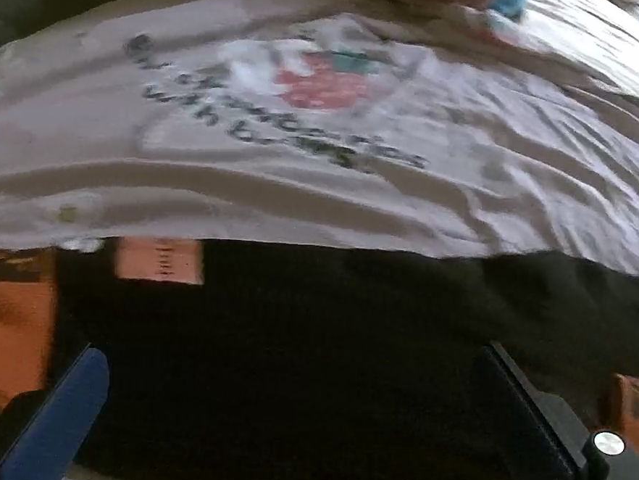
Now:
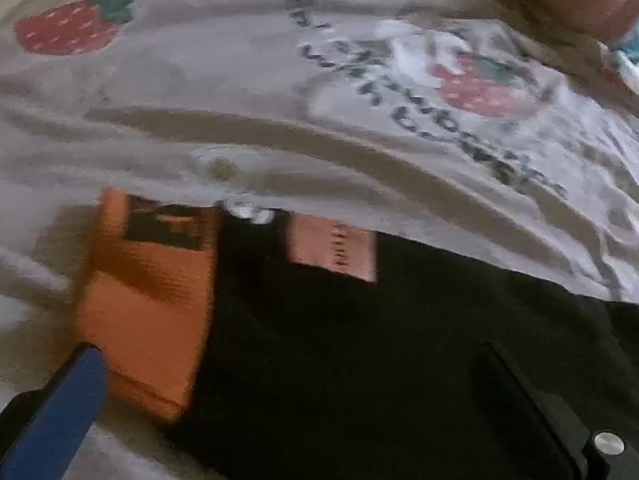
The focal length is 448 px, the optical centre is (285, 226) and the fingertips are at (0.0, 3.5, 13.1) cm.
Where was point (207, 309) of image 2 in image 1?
[48, 328]
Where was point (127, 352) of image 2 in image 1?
out of view
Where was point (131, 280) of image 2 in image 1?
out of view
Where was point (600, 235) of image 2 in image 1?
[468, 194]
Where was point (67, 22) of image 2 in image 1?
out of view
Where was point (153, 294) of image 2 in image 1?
[7, 322]
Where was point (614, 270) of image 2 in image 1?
[492, 224]
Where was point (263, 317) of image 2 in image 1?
[96, 328]
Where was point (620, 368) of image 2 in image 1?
[499, 320]
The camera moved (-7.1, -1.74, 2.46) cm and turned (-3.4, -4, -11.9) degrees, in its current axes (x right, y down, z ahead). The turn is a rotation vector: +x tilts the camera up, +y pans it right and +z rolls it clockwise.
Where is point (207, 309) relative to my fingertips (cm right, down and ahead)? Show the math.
Match in image 1: (48, 328)
Lens distortion: too large to triangulate
Depth by eye ~ 16.2 cm
Right of the camera = (x - centre x) * depth / focal length = (207 - 285) * 16.2 / 448 = -2.8 cm
Down from the camera = (y - centre y) * depth / focal length = (309 - 226) * 16.2 / 448 = 3.0 cm
Offset = (right, down, depth) - fingertips = (-2.8, 3.0, 16.2) - (0.0, 3.5, 13.1) = (-2.8, -0.5, 3.1) cm
Between the fingers? no
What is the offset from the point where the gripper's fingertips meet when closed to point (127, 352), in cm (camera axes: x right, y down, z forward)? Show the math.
Match in image 1: out of view, so can't triangulate
Depth by eye ~ 14.0 cm
Right of the camera ~ -5.3 cm
Down from the camera ~ 4.3 cm
Offset = (right, down, depth) - fingertips = (-5.3, 4.3, 14.0) - (0.0, 3.5, 13.1) = (-5.3, 0.8, 0.9) cm
Between the fingers? no
